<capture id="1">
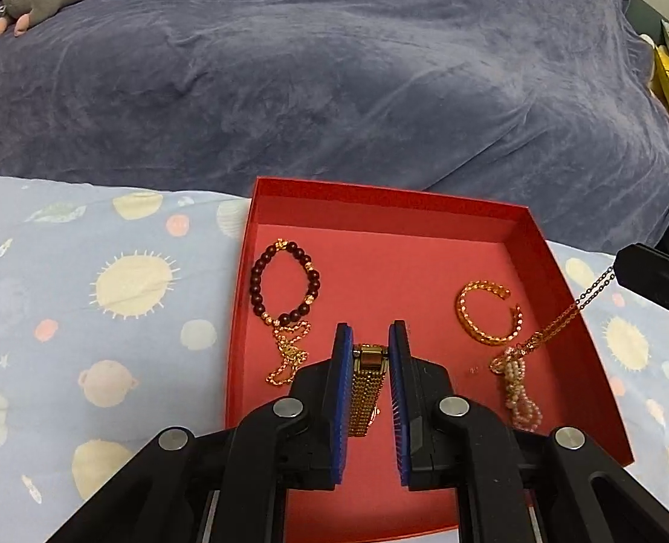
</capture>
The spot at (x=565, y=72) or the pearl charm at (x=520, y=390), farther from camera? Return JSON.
{"answer": "spot at (x=565, y=72)"}

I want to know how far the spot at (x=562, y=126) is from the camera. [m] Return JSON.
{"answer_m": 0.682}

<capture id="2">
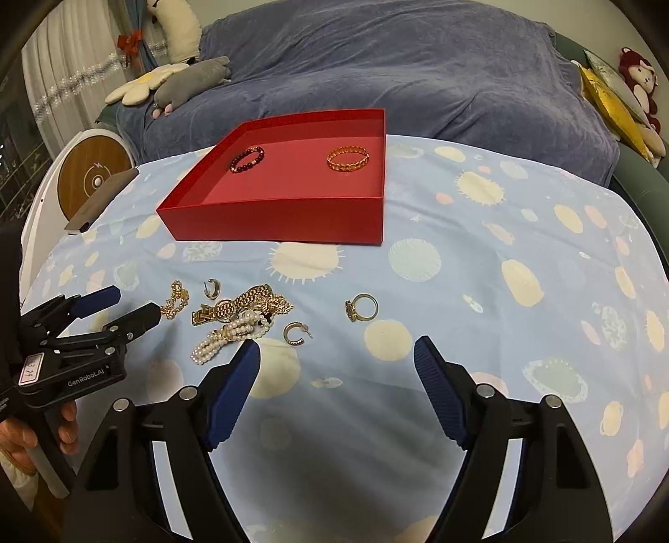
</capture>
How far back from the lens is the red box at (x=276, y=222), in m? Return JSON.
{"answer_m": 0.219}

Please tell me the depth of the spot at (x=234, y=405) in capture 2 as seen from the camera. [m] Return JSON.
{"answer_m": 0.079}

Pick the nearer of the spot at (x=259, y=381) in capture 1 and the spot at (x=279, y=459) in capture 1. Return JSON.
{"answer": "spot at (x=279, y=459) in capture 1"}

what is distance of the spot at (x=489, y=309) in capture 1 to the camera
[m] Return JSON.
{"answer_m": 0.287}

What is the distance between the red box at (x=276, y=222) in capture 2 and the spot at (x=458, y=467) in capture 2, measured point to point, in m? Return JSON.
{"answer_m": 0.235}

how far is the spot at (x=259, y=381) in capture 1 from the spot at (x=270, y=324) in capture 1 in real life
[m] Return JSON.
{"answer_m": 0.041}

